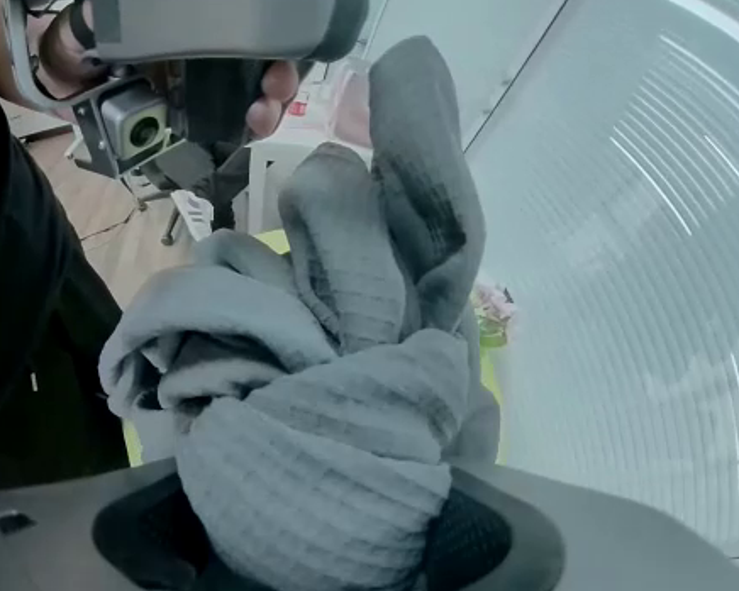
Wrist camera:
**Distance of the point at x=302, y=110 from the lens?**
approx. 79.4 cm

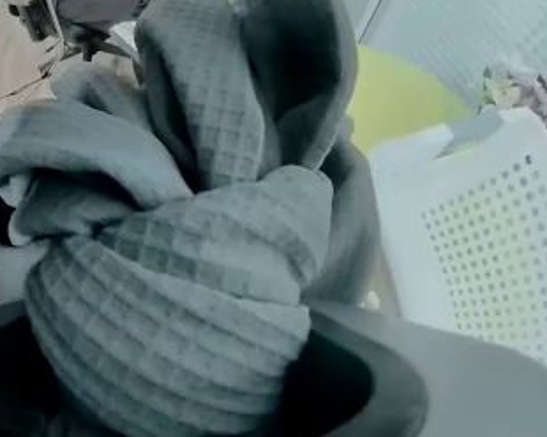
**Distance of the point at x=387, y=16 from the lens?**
approx. 68.0 cm

